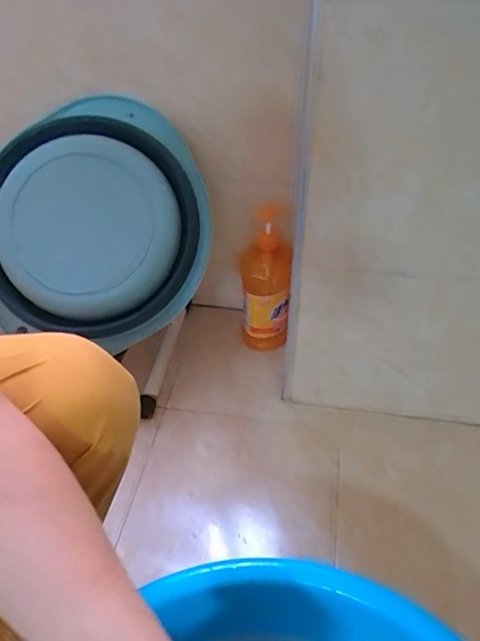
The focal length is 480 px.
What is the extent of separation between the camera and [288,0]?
645 mm

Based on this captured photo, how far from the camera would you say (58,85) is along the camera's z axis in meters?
0.775

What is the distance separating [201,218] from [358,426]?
0.419m

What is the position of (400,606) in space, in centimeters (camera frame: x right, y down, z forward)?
(14.7, 26.2, 43.1)

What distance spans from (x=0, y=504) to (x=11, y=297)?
0.521 m

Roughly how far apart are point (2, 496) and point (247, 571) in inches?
11.12

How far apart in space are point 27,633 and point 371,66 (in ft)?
1.709

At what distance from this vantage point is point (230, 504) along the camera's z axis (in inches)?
27.58

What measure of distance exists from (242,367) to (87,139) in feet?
1.548

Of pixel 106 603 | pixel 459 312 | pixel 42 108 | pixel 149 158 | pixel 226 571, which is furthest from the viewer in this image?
pixel 42 108

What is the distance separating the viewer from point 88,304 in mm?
712

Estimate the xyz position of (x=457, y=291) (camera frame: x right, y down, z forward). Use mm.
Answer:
(288, -38, 631)

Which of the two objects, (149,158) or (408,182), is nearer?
(408,182)

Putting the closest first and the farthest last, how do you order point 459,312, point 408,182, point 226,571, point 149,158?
point 226,571 → point 408,182 → point 459,312 → point 149,158

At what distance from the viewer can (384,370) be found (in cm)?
76.1

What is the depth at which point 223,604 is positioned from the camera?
1.518ft

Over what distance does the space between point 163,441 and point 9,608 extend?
524mm

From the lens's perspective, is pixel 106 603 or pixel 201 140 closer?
pixel 106 603

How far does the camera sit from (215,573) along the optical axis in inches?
18.15

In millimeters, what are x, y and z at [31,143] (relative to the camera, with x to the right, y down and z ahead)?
(-315, -266, 726)

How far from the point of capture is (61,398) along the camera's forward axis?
1.080ft

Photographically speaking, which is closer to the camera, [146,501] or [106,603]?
[106,603]

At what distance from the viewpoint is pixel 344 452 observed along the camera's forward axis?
748mm
